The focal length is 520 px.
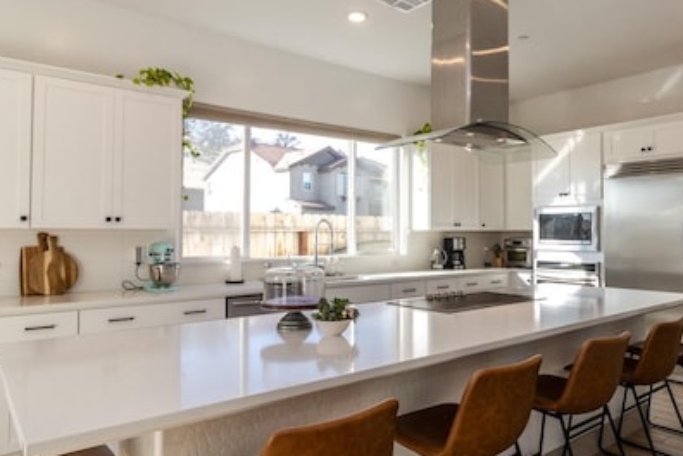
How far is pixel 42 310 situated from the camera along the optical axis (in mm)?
3098

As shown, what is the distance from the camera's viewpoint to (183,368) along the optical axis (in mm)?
1612

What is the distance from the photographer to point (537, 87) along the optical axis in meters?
5.50

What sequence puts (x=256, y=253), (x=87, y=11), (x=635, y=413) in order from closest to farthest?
(x=635, y=413), (x=87, y=11), (x=256, y=253)

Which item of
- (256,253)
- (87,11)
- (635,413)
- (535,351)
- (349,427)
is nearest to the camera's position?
(349,427)

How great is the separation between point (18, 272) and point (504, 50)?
10.9 feet

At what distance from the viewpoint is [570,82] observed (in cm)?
524

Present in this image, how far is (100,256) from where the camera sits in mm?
3840

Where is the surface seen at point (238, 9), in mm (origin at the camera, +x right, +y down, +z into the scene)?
(-709, -1552, 3805)

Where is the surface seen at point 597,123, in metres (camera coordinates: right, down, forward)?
(2.72, -1.11, 5.23)

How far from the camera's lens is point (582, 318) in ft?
7.48

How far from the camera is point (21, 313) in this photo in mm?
3061

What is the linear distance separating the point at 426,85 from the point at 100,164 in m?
3.43

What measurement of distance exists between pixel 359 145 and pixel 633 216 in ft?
8.83

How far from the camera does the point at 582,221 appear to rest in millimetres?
4769

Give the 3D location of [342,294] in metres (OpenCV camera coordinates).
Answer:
(0.03, 0.54, 4.26)

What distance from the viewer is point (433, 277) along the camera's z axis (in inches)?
191

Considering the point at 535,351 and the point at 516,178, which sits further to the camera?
the point at 516,178

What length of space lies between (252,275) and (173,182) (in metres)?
1.12

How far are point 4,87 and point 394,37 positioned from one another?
2650 millimetres

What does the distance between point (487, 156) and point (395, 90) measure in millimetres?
1884

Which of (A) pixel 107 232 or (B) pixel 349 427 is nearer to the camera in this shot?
(B) pixel 349 427

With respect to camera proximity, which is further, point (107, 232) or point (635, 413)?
point (107, 232)
